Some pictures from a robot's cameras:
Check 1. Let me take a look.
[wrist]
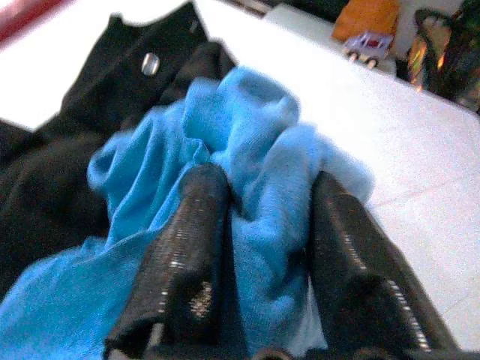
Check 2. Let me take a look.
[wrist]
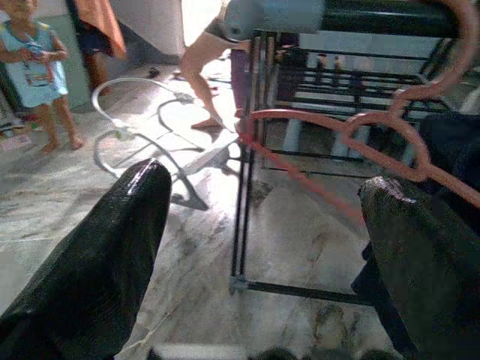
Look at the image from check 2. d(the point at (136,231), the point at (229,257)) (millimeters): 965
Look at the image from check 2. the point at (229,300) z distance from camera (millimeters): 888
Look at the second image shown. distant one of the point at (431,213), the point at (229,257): point at (229,257)
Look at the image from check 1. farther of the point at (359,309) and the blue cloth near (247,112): blue cloth near (247,112)
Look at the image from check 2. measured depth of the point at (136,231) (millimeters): 72
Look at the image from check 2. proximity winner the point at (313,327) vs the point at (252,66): point at (252,66)
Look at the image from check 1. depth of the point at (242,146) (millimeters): 93
